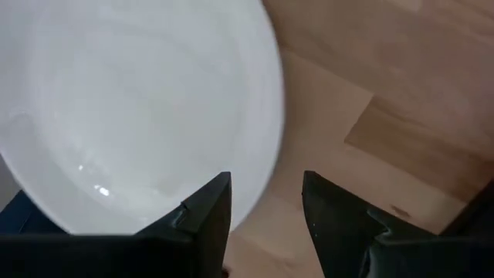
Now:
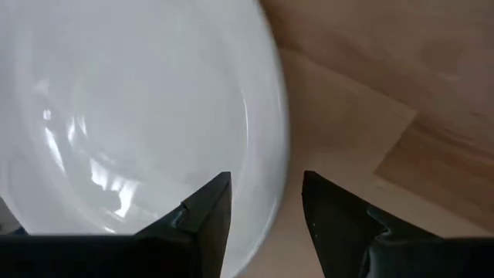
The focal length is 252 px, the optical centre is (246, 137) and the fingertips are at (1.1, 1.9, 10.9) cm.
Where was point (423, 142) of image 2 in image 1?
[378, 117]
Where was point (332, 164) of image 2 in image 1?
[311, 134]
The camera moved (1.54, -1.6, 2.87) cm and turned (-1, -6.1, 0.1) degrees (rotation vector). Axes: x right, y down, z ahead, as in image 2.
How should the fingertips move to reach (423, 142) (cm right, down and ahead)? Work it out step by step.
In image 1: (378, 117)
Lens distortion: small
Without the rotation = (378, 117) rotated by (1, 6.1, -0.1) degrees = (415, 111)
Parallax in y = 111 - 142 = -31 px
Pixels from centre = 111 - 137 = -26 px
Depth = (focal length * move down - pixels from centre * move ahead) / parallax = (252 * (-1.6) - (-26) * 2.87) / (-31) = (-403.2 - (-74.62)) / (-31) = -328.58 / (-31) = 10.6 cm
Right of the camera: about 7.6 cm
Down from the camera: about 0.2 cm
Offset = (right, down, depth) - fingertips = (7.6, 0.2, 10.6) - (1.1, 1.9, 10.9) = (6.5, -1.7, -0.3) cm
Between the fingers? no
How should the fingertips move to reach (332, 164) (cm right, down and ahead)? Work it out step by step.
In image 1: (311, 134)
Lens distortion: small
Without the rotation = (311, 134) rotated by (1, 6.1, -0.1) degrees = (341, 129)
Parallax in y = 129 - 164 = -35 px
Pixels from centre = 129 - 137 = -8 px
Depth = (focal length * move down - pixels from centre * move ahead) / parallax = (252 * (-1.6) - (-8) * 2.87) / (-35) = (-403.2 - (-22.96)) / (-35) = -380.24 / (-35) = 10.9 cm
Right of the camera = (x - centre x) * depth / focal length = (332 - 246) * 10.9 / 252 = 3.7 cm
Down from the camera = (y - centre y) * depth / focal length = (164 - 137) * 10.9 / 252 = 1.2 cm
Offset = (right, down, depth) - fingertips = (3.7, 1.2, 10.9) - (1.1, 1.9, 10.9) = (2.6, -0.7, 0.0) cm
Between the fingers? maybe
